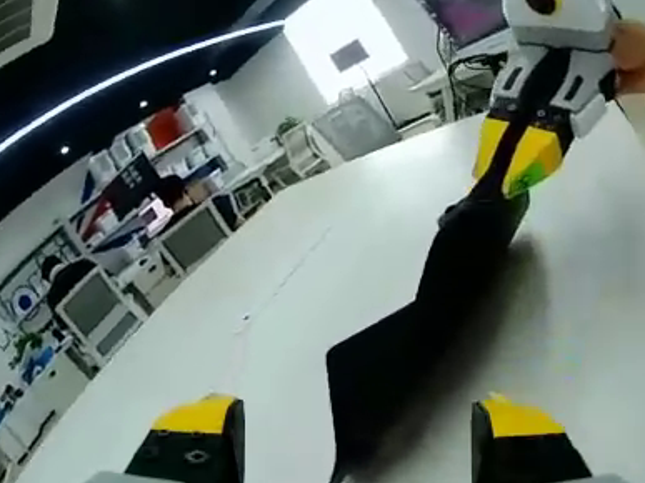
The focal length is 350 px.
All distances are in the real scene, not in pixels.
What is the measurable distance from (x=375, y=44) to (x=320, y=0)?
1.18 m

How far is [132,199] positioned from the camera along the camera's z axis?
2.75m

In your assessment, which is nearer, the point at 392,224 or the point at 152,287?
the point at 392,224

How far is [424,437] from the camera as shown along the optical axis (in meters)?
0.22

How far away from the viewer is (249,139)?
612.4cm

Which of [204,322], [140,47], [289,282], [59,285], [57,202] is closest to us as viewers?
[289,282]

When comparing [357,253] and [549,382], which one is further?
[357,253]

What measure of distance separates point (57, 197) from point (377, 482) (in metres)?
5.59

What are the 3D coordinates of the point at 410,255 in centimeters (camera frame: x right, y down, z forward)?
(11.2, 1.8, 43.7)

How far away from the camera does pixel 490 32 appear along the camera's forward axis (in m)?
0.79

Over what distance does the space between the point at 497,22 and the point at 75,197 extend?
5.46m

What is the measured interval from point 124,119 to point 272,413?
18.702 ft

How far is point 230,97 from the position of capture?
6.08 metres

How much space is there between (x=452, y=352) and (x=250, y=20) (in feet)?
18.39

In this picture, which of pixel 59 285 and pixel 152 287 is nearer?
pixel 59 285

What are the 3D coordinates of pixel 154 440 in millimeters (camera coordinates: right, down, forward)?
(-46, 52, 74)

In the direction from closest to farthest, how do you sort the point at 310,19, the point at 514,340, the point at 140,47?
the point at 514,340, the point at 140,47, the point at 310,19

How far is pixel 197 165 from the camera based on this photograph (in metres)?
5.40

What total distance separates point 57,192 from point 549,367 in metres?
5.69

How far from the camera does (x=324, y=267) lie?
56.5 cm

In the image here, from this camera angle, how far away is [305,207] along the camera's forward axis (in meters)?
0.96

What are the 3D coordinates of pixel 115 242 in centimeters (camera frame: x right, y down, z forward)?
(-298.5, 2.3, 443.5)

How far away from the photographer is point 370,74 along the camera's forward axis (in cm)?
496.5
